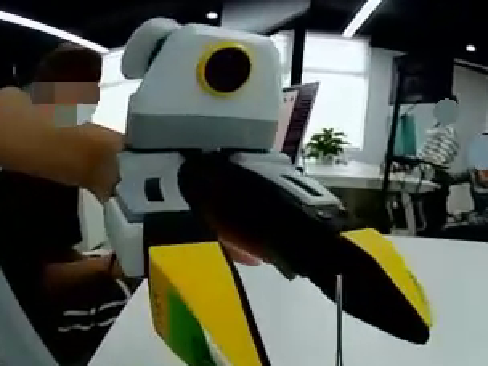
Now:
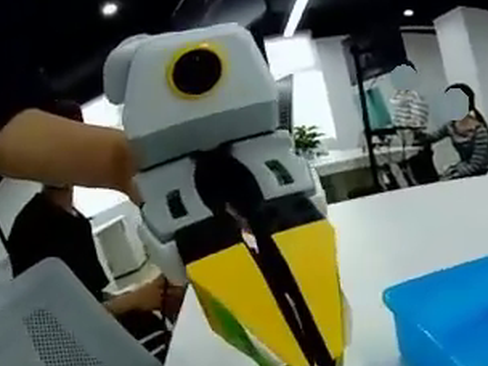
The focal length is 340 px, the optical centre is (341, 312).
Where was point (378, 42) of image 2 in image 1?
[427, 69]
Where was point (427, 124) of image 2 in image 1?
[452, 164]
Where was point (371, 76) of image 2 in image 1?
[411, 101]
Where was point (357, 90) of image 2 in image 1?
[392, 111]
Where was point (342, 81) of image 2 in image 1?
[383, 96]
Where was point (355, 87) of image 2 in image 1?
[391, 107]
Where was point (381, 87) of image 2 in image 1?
[416, 115]
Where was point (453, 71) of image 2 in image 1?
out of view
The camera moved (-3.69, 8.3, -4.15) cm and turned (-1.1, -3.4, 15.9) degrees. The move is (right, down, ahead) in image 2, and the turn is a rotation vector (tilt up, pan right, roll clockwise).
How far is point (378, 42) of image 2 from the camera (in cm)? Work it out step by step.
In image 1: (427, 69)
Lens distortion: too large to triangulate
Depth ≈ 146.8 cm
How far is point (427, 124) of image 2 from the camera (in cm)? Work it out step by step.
In image 1: (452, 164)
Lens distortion: too large to triangulate
Depth ≈ 232.5 cm
